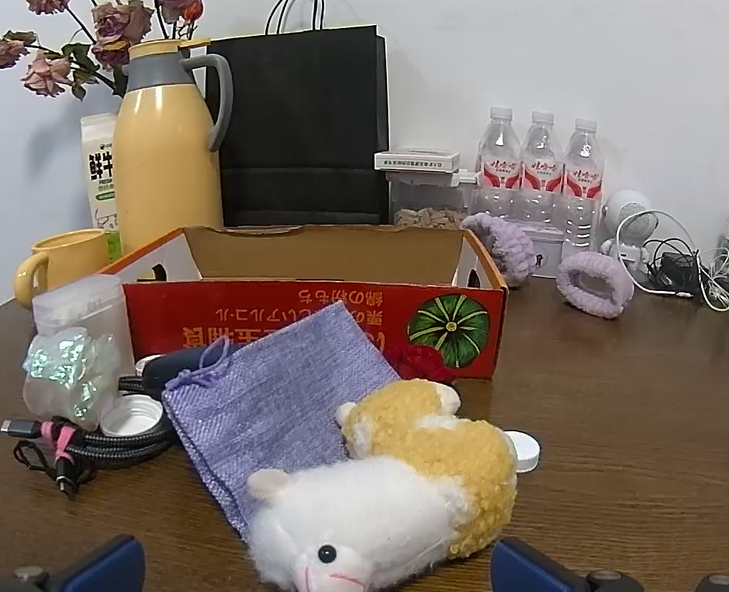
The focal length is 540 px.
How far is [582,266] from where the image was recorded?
55.6cm

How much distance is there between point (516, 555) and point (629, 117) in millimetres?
793

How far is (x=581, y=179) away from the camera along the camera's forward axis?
28.30 inches

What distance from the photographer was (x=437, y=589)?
20.0 cm

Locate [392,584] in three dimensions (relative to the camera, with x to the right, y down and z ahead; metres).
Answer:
(0.012, 0.110, 0.185)

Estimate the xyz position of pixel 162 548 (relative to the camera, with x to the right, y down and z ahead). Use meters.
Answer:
(-0.094, 0.115, 0.216)

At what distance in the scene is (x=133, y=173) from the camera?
0.603 meters

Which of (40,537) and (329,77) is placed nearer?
(40,537)

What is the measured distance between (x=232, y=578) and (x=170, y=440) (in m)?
0.114

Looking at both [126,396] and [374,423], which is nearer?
[374,423]

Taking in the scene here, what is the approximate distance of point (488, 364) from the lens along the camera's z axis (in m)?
0.387

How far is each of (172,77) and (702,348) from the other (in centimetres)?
67.6

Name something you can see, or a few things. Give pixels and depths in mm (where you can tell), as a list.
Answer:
- red cardboard box (318, 294)
- purple pouch (276, 384): 260 mm
- plush sheep (392, 501): 188 mm

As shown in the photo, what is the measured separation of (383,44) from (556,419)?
0.600 metres

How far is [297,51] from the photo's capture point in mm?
682

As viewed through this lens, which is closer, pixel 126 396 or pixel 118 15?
pixel 126 396

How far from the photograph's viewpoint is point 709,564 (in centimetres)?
20.6

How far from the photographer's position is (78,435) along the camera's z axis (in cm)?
26.5
